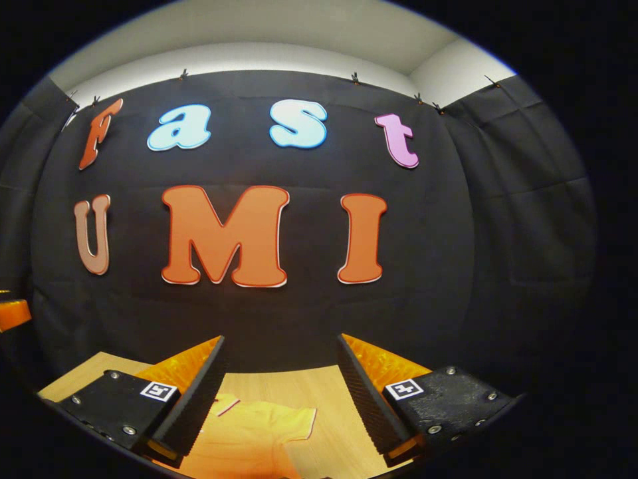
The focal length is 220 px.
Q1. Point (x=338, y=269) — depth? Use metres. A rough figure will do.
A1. 0.61

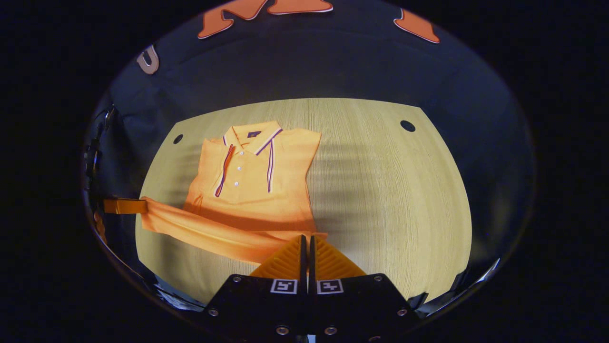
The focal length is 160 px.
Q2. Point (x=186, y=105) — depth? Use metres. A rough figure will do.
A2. 0.43

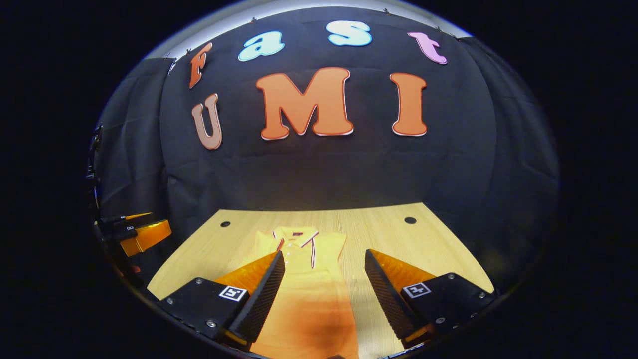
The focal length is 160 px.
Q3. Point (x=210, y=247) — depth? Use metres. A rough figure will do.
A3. 0.46

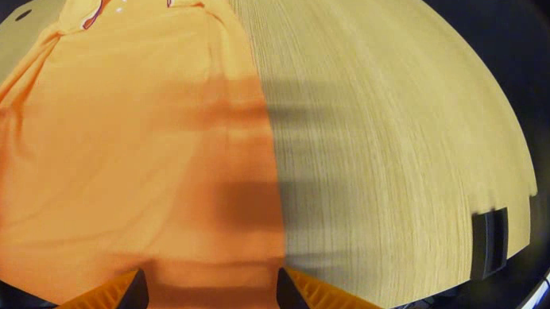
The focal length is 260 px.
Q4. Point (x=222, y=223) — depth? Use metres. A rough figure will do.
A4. 0.16

